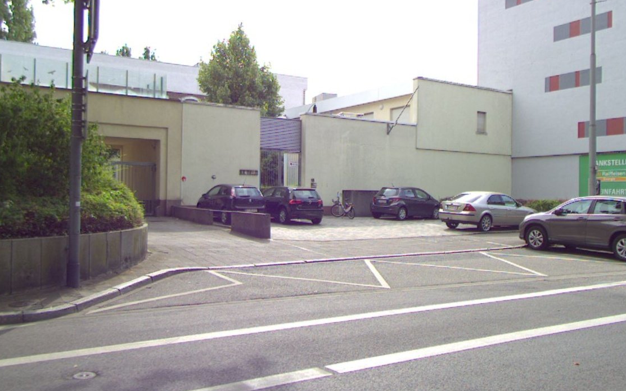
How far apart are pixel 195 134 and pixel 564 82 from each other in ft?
72.1

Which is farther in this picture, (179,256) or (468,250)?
(468,250)

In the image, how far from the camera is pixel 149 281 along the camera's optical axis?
930 centimetres

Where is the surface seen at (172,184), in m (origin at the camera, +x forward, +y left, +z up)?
(23.98, 6.20, 0.47)

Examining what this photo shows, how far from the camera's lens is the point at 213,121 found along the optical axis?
25.0 m

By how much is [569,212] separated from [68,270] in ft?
43.8

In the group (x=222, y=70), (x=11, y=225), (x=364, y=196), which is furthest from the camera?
(x=222, y=70)

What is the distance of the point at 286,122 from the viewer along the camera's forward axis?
27336mm

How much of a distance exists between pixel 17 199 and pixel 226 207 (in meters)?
10.1

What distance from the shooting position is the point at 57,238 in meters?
8.63

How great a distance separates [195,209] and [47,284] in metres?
12.9

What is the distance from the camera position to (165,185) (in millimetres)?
23825

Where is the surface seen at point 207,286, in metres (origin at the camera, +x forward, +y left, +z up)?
(9.07, 1.75, -1.44)

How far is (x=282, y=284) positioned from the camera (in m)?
9.30

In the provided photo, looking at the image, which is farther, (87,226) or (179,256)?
(179,256)

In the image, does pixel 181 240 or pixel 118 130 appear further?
pixel 118 130

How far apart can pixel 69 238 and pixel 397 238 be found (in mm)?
10543

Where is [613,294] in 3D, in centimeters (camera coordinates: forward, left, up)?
(893, -465, -147)

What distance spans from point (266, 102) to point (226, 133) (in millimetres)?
13799

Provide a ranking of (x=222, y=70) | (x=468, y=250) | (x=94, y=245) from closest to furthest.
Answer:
(x=94, y=245)
(x=468, y=250)
(x=222, y=70)

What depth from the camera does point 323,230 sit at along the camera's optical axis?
1800 cm

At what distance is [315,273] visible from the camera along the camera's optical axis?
34.9ft

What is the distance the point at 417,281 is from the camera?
33.5 feet
